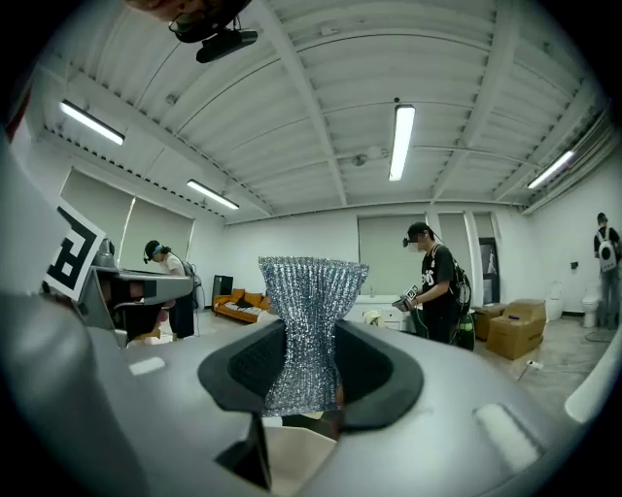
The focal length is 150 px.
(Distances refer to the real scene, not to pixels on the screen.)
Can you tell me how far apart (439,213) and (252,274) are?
14.988 ft

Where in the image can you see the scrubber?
[309,319]

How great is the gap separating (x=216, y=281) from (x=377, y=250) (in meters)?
4.057

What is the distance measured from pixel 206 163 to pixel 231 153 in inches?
18.60

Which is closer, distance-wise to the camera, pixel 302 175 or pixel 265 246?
pixel 302 175

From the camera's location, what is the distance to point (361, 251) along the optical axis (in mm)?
2932

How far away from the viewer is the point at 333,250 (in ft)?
10.012

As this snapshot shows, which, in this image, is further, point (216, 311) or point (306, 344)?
point (216, 311)

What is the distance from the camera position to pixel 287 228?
3.487 m

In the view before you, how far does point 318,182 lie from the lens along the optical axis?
255.1 cm

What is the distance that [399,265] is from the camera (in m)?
2.623

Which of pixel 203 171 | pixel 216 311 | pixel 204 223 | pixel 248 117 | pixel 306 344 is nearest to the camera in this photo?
pixel 306 344

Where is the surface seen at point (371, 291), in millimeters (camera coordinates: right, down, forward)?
(1162, 830, 2642)

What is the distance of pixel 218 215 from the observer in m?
3.917

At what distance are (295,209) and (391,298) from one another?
273.8 cm

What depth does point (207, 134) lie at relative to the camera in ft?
4.462

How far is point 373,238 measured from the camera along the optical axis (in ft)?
9.564

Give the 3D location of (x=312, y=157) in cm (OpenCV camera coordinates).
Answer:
(1.5, -133.4, 193.9)
